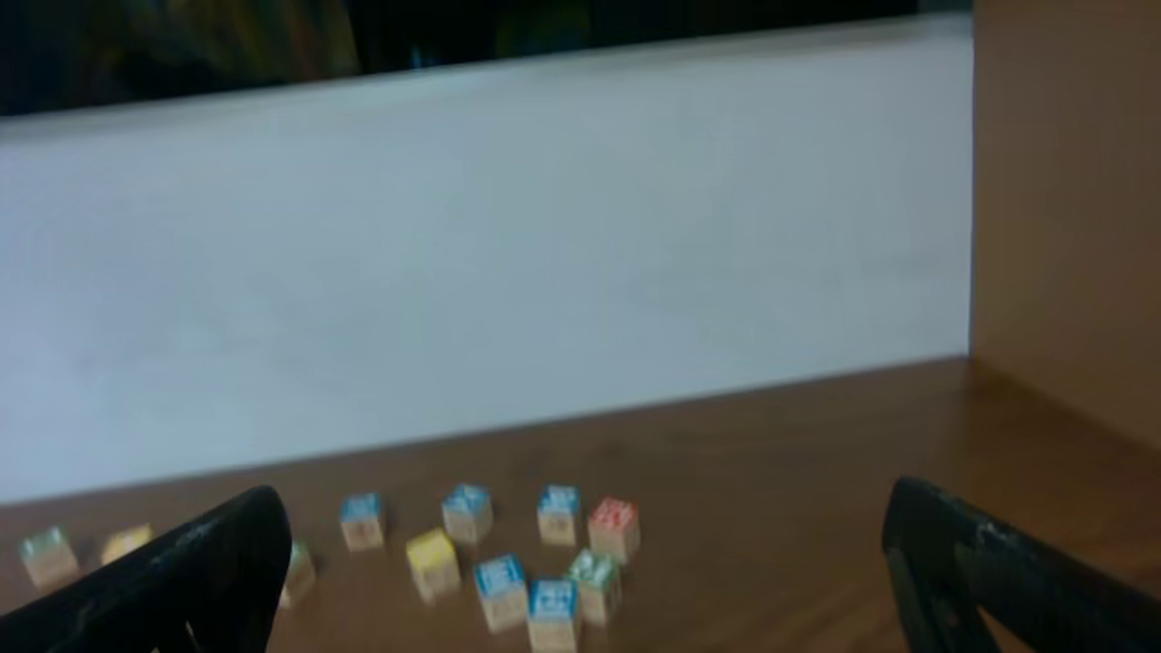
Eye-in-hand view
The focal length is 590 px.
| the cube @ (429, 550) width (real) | 3.1 cm |
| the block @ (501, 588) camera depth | 39.4 cm |
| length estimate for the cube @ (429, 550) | 4.4 cm |
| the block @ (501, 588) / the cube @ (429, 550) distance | 7.5 cm |
